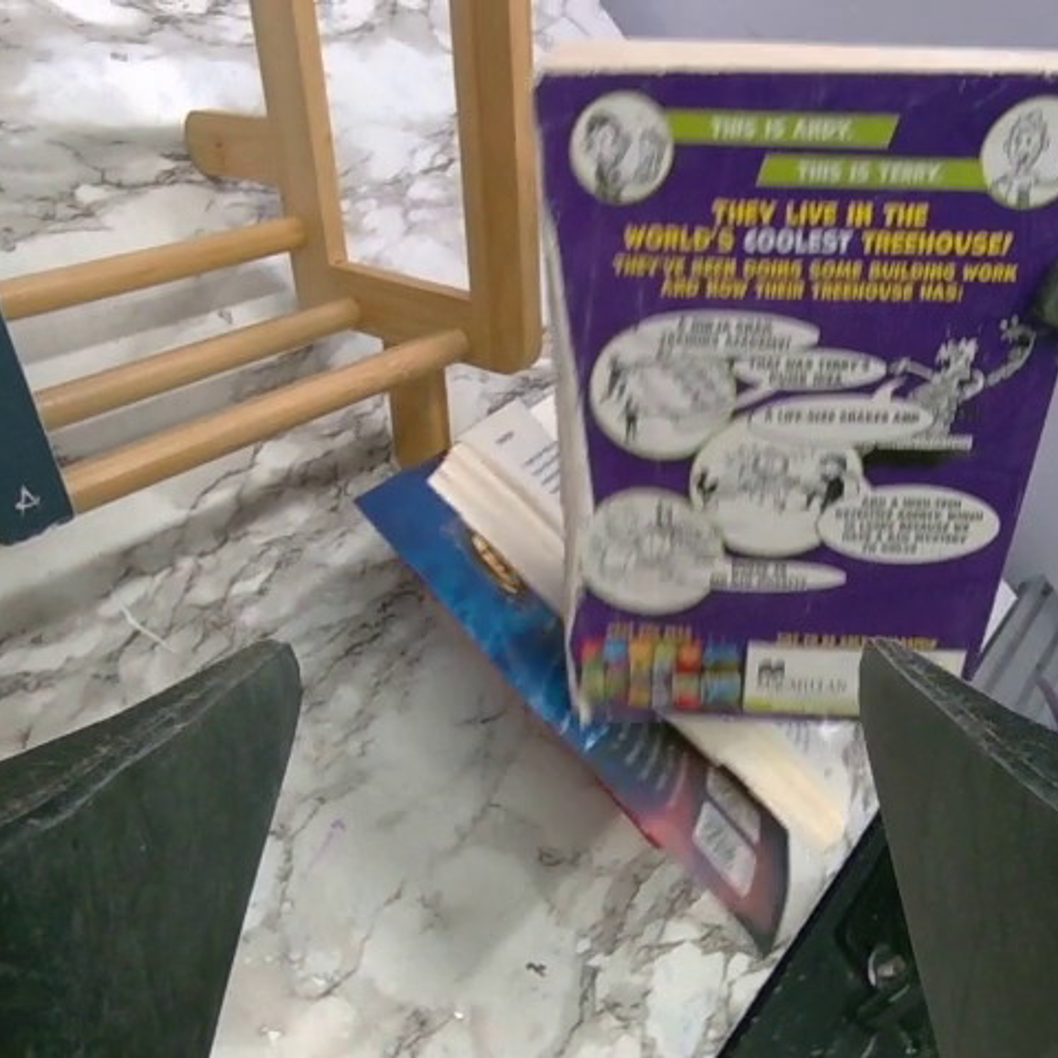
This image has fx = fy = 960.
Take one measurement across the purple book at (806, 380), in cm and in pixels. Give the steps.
Actual size: about 12.6 cm
Edges: (560, 380), (1054, 380)
Apparent size = 1054 - 560 = 494 px
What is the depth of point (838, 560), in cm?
27.6
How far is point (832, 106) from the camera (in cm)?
20.5
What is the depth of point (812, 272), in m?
0.227
